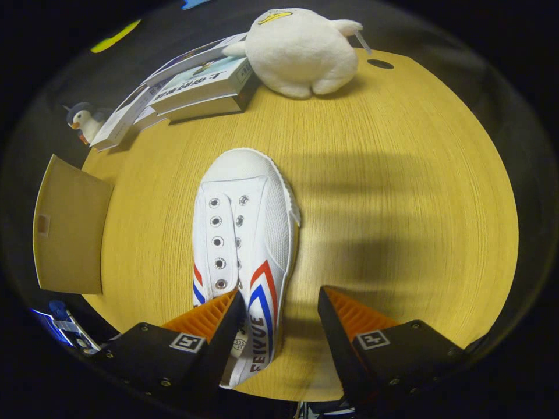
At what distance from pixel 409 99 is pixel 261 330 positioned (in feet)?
1.21

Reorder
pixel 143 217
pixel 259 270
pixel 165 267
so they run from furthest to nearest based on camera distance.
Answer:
pixel 143 217 → pixel 165 267 → pixel 259 270

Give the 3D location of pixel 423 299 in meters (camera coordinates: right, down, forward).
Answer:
(0.141, 0.099, 0.126)

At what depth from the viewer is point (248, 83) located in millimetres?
238

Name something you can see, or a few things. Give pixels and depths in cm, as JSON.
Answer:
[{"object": "white canvas shoe", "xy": [245, 233], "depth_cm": 13.7}, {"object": "wooden table", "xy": [396, 220], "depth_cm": 15.6}]

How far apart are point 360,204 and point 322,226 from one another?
1.71 inches

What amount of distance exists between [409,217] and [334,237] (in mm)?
79

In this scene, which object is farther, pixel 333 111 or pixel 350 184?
pixel 333 111

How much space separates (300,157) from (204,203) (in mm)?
113

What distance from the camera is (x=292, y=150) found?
0.669 feet

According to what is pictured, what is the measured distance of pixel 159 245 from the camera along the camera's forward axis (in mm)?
215

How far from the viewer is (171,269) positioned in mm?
201

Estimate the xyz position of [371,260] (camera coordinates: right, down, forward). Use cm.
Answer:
(8.3, 5.2, 15.3)

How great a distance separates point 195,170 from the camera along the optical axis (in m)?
0.23

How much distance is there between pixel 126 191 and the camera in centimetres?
27.1

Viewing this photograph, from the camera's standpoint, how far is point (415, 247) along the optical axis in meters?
0.14

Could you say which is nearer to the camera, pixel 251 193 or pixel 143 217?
pixel 251 193

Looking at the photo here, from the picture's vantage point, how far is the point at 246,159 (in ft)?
0.52
